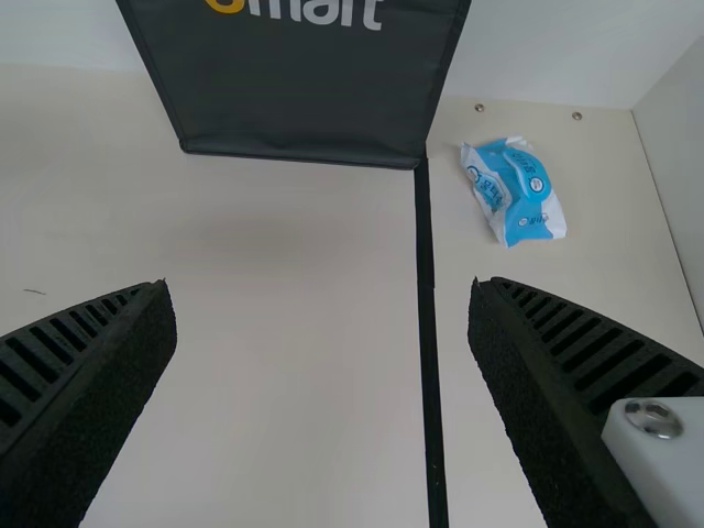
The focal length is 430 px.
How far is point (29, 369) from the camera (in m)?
0.076
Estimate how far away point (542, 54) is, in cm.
53.7
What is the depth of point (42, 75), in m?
0.557
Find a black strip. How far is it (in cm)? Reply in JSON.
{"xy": [421, 176], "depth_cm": 53.4}
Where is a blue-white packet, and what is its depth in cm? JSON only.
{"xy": [514, 193], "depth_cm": 46.4}
